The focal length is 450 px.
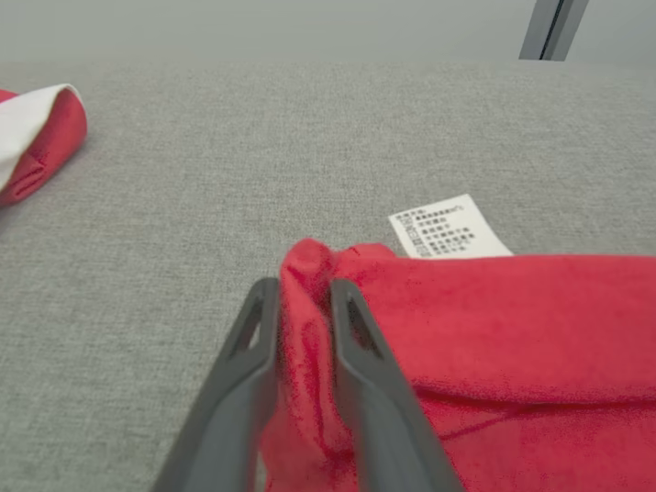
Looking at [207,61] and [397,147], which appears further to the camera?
[207,61]

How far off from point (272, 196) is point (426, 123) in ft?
0.327

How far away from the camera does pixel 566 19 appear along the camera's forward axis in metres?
0.604

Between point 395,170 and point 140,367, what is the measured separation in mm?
138

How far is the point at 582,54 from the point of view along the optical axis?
0.627 meters

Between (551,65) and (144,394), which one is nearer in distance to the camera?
(144,394)

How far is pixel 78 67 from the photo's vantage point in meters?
0.309

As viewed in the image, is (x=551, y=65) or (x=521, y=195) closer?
(x=521, y=195)

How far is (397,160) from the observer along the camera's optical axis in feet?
0.717

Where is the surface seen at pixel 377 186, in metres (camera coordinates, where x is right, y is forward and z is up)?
(0.022, 0.203, 0.026)

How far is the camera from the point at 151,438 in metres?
0.122

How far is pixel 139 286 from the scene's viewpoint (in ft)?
0.526

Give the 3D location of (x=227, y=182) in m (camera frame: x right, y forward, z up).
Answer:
(-0.046, 0.206, 0.029)

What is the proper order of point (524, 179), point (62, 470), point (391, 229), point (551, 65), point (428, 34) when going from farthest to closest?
1. point (428, 34)
2. point (551, 65)
3. point (524, 179)
4. point (391, 229)
5. point (62, 470)

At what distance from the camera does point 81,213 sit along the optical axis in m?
0.190

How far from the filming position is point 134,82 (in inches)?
11.49

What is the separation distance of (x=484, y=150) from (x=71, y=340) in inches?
7.68

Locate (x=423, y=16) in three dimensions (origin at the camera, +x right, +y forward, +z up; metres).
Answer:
(0.126, 0.605, 0.306)

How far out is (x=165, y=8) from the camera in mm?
615

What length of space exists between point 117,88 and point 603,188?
28.0cm

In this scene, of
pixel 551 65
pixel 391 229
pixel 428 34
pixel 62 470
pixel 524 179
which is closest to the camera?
pixel 62 470

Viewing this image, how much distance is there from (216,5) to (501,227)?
0.579 m

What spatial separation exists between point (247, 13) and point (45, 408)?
0.609 m
